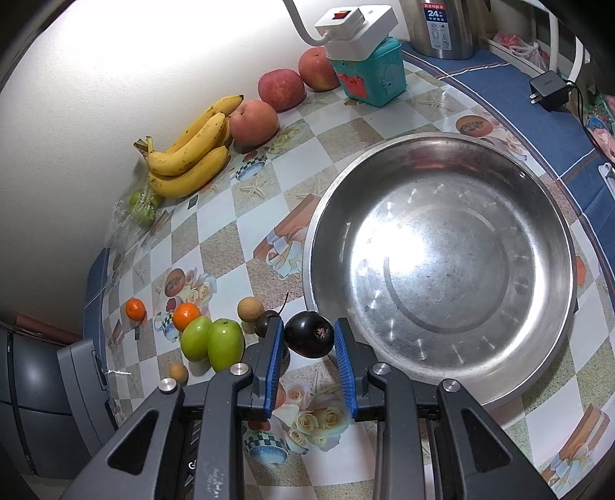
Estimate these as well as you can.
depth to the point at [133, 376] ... 29.4 centimetres
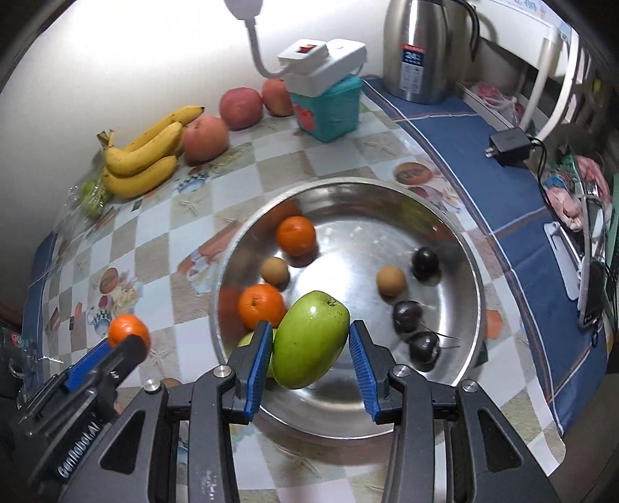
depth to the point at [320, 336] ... 10.8 centimetres
